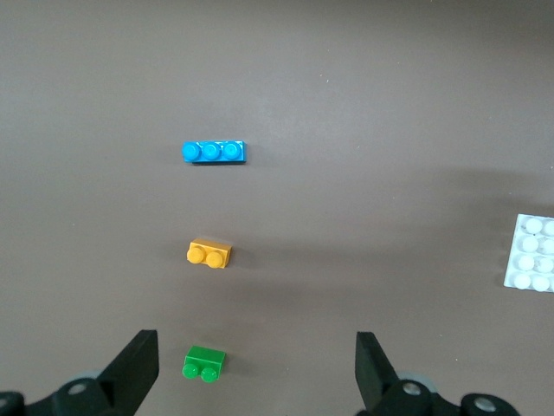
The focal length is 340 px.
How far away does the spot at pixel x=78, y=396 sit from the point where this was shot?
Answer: 3.9 inches.
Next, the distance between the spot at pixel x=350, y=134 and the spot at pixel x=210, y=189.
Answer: 9.9 inches.
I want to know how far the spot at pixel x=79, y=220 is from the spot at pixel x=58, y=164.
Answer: 4.0 inches.
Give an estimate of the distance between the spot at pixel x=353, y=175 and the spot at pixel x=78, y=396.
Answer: 20.2 inches.
